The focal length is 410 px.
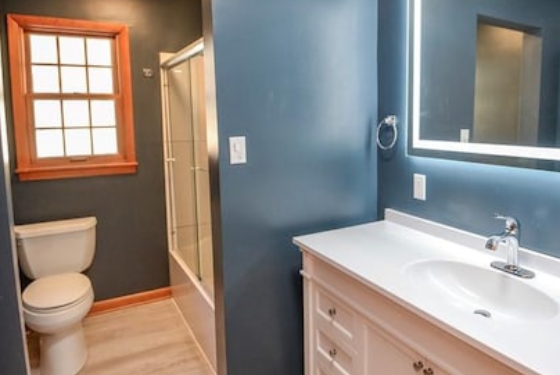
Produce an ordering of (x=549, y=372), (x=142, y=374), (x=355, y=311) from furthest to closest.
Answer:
(x=142, y=374) → (x=355, y=311) → (x=549, y=372)

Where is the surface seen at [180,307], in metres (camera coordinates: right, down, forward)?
(-0.67, 0.83, 3.01)

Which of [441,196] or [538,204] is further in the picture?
[441,196]

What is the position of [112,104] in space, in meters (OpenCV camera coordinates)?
(-1.17, -0.60, 3.02)

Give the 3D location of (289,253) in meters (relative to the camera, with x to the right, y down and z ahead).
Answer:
(0.05, 0.30, 1.92)

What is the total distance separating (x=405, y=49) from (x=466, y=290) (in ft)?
3.58

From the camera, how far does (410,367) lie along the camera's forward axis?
125 centimetres

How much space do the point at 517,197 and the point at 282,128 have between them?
3.27 ft

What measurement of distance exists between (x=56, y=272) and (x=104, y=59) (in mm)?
1455

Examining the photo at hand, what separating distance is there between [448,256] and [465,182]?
31 cm

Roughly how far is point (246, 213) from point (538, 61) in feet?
4.18

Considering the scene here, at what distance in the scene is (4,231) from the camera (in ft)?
4.95

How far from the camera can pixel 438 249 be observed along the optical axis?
1.58 metres

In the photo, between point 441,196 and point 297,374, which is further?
point 297,374

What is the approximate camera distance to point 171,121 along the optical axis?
301 cm

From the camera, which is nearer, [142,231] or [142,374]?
[142,374]

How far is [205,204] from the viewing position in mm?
2374

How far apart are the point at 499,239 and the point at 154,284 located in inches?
103

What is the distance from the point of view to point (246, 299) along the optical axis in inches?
74.2

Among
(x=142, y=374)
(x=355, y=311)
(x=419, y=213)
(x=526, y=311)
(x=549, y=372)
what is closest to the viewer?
(x=549, y=372)

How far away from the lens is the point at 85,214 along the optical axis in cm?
298

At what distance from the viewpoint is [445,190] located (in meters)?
1.66

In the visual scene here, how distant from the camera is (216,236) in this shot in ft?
6.05
